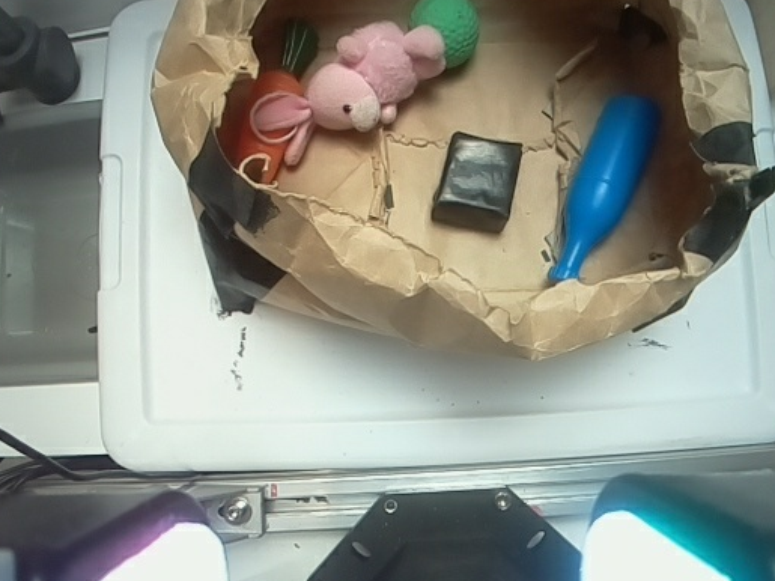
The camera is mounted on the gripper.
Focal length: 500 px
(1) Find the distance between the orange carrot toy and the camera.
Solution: 0.267 metres.
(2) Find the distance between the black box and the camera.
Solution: 0.268 metres.
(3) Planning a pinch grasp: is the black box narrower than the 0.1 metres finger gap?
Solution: Yes.
